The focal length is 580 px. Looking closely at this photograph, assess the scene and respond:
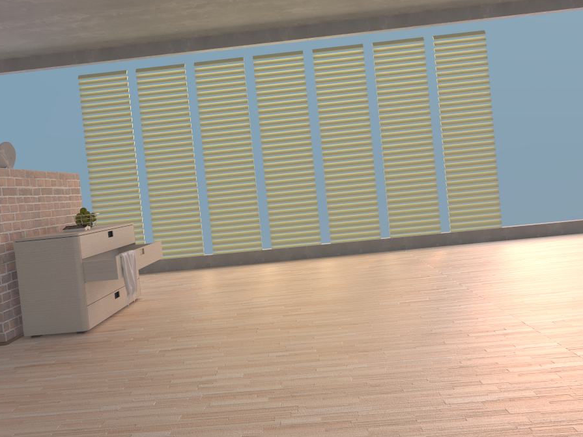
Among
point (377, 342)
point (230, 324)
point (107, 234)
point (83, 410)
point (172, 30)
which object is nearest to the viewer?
point (83, 410)

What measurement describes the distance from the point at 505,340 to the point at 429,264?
2.42m

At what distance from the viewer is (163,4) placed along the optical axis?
196 inches

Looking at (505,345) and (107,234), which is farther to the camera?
(107,234)

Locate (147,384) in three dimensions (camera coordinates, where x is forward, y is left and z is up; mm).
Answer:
(2389, 597, -689)

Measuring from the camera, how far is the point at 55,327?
347 cm

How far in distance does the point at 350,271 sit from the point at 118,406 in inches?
121

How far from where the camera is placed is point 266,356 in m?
2.64

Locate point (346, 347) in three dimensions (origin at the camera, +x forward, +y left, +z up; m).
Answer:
(2.67, -0.25, -0.59)

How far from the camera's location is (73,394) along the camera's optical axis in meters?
2.34

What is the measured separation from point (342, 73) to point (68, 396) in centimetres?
466

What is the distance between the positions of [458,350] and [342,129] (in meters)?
3.99

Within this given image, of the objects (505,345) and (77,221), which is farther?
(77,221)

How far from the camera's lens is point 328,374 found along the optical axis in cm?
231

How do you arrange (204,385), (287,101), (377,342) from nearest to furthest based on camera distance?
(204,385)
(377,342)
(287,101)

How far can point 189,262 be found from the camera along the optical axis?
6.24 metres

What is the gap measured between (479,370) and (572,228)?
4.55 meters

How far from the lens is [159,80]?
20.3ft

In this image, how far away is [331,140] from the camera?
6.18m

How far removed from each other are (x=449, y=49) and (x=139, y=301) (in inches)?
160

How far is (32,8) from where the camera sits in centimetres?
474

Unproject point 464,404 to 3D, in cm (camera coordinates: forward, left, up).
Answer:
(189, -56, -60)

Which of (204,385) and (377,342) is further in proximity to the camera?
(377,342)
